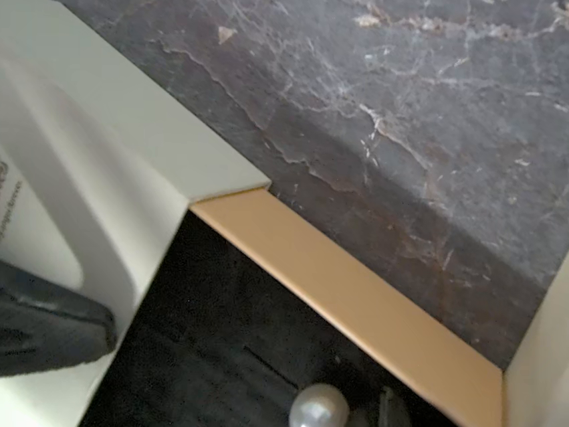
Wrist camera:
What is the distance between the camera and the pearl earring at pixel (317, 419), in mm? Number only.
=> 103
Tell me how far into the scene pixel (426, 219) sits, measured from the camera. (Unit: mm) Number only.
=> 111
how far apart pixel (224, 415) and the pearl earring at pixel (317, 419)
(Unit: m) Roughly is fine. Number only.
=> 0.03
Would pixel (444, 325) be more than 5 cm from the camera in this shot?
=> Yes.
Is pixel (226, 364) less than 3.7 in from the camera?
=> No.
